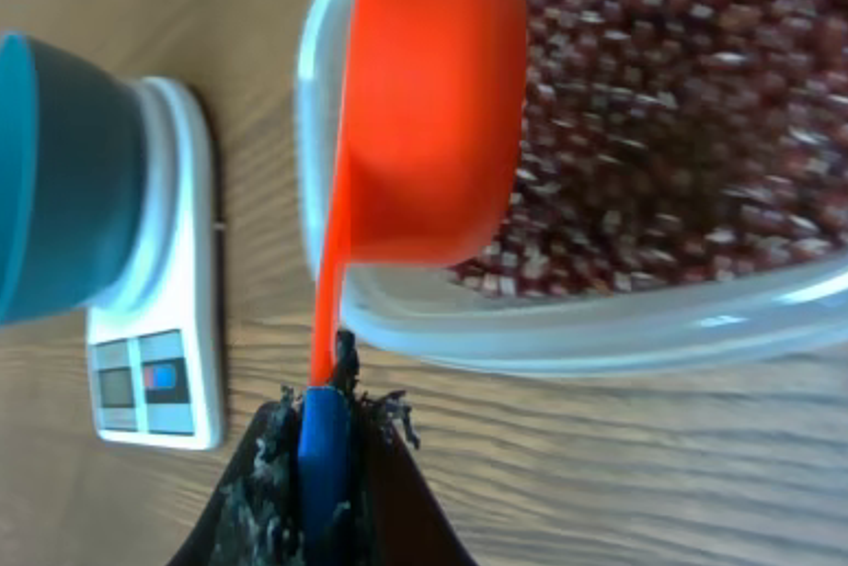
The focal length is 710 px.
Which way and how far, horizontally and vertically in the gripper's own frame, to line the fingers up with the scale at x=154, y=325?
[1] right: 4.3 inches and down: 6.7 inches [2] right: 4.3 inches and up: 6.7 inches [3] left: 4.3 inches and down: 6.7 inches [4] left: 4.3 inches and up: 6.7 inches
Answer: 3
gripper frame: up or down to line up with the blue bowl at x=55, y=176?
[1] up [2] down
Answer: 2
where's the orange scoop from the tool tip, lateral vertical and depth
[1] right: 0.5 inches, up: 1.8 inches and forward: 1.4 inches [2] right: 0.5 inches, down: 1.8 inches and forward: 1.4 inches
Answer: 1
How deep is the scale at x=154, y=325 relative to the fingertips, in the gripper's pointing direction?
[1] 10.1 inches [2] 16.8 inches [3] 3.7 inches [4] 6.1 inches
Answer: 1
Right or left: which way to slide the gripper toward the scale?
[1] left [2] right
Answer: 1
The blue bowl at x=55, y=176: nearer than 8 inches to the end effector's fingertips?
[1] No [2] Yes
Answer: 1
